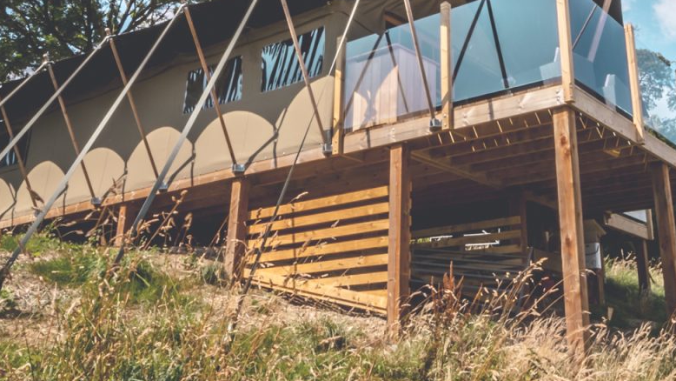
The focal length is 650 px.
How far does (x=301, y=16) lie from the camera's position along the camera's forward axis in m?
10.5

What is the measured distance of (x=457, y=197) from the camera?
10851mm

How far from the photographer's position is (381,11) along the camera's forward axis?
32.9 ft

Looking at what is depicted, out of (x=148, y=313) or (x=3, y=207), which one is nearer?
(x=148, y=313)

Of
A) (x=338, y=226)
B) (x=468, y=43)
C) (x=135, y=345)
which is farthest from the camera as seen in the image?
(x=338, y=226)

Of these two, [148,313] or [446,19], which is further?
[446,19]

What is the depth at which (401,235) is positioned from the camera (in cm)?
770

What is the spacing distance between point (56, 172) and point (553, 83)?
11.1m

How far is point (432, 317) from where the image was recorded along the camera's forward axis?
4.91 metres

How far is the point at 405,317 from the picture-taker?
23.1 ft

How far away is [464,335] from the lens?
4.42 m

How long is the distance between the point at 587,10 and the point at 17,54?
1837cm

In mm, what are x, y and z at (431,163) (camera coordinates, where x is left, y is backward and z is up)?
(-1220, -8352, 342)

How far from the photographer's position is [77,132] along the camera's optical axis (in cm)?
1464

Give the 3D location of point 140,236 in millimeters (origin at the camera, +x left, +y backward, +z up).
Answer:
(2086, -7763, -463)

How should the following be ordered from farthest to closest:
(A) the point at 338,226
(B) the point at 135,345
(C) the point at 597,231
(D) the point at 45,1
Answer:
(D) the point at 45,1 → (C) the point at 597,231 → (A) the point at 338,226 → (B) the point at 135,345

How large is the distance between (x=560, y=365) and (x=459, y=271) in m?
5.11

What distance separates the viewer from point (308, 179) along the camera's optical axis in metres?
9.79

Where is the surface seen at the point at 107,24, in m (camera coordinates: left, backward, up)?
(6.54, -20.13, 4.88)

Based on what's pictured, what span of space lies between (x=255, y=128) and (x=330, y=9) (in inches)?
84.4

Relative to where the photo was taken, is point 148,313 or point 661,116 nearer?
point 148,313

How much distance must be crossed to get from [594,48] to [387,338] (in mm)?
4186

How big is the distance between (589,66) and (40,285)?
19.9 feet
